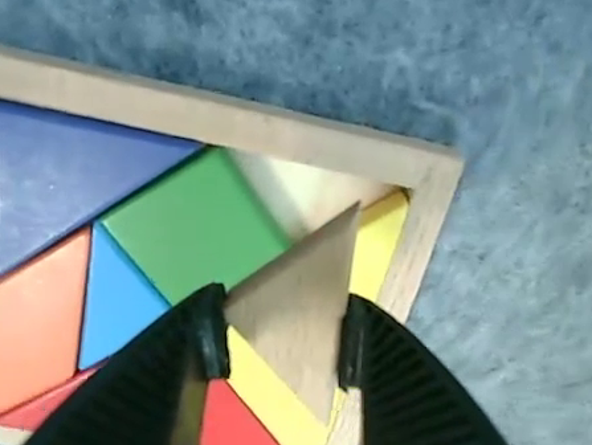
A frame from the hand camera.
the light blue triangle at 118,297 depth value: 15.7 cm
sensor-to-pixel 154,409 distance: 9.2 cm
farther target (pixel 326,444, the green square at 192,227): pixel 326,444
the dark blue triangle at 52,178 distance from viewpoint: 14.3 cm
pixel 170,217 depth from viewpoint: 14.6 cm
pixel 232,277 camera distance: 15.4 cm
